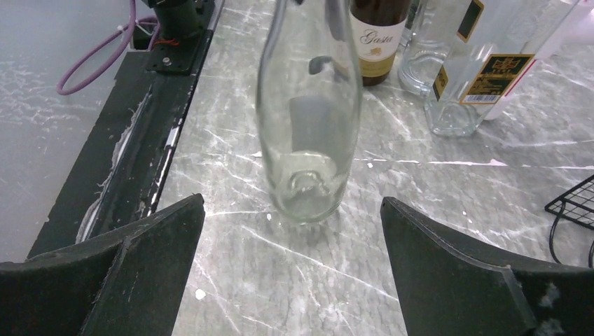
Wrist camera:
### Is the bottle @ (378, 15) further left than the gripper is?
Nope.

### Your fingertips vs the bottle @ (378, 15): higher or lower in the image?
Lower.

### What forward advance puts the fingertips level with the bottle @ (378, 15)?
~0.294 meters.

